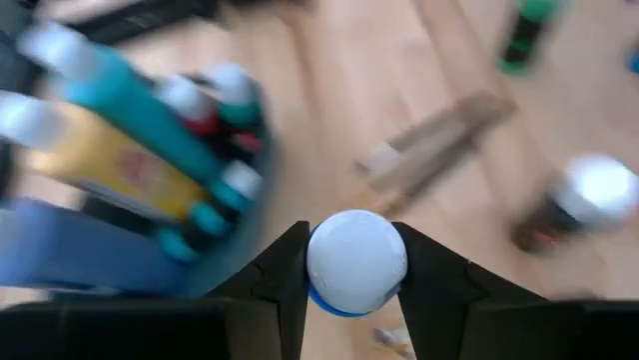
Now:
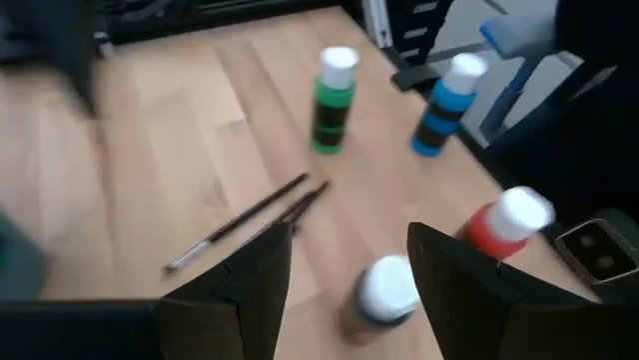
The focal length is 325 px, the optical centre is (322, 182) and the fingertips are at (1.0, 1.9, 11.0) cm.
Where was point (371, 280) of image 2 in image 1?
[572, 183]
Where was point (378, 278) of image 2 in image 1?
[581, 180]
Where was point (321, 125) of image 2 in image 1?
[514, 40]
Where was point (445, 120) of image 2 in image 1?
out of view
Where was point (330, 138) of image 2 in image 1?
[523, 56]
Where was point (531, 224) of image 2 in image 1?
out of view
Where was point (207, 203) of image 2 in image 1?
[389, 113]
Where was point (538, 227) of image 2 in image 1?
out of view
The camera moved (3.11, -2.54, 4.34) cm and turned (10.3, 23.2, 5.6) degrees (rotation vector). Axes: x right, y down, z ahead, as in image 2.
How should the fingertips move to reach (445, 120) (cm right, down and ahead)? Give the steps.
Match in image 1: out of view, so can't triangulate
Depth ≈ 28.6 cm
Right of the camera ≈ 11.0 cm
Down from the camera ≈ -5.5 cm
Offset = (right, down, depth) - fingertips = (11.0, -5.5, 28.6) - (1.0, 1.9, 11.0) = (10.0, -7.4, 17.6) cm
Would closing now pinch that exact spot? no
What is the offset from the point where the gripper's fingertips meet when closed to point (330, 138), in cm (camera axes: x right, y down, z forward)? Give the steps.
Match in image 1: (523, 56)
Lens distortion: small
Without the rotation = (523, 56) rotated by (-10.3, -23.2, -5.6) degrees = (358, 122)
Shift in x = 358 - 330 = 28 px
Pixels from centre = 358 - 322 = 36 px
Depth = (focal length × move right - pixels from centre × move ahead) / shift = (325 × 3.11 - 36 × 4.34) / 28 = (1010.75 - 156.24) / 28 = 854.51 / 28 = 30.5 cm
Right of the camera = (x - centre x) × depth / focal length = (330 - 322) × 30.5 / 325 = 0.8 cm
Down from the camera = (y - centre y) × depth / focal length = (138 - 182) × 30.5 / 325 = -4.1 cm
Offset = (right, down, depth) - fingertips = (0.8, -4.1, 30.5) - (1.0, 1.9, 11.0) = (-0.2, -6.0, 19.5) cm
Would closing now pinch that exact spot? no
